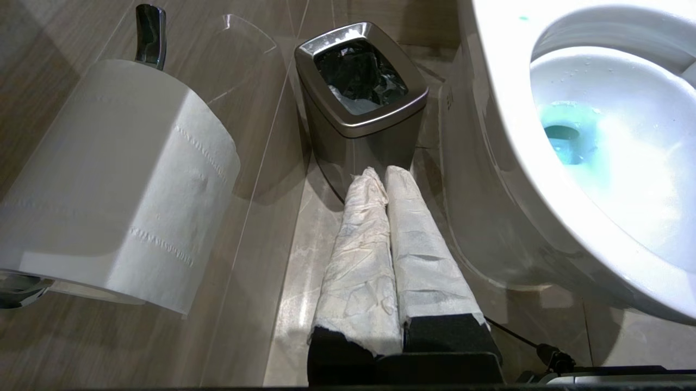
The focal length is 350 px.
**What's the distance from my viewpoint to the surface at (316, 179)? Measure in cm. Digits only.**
86.3

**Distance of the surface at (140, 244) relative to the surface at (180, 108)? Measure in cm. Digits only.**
6.5

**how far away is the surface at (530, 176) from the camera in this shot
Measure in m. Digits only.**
0.368

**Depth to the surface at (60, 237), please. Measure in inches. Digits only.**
5.1

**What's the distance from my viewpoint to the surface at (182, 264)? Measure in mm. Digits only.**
172

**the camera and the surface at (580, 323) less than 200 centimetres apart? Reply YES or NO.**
YES

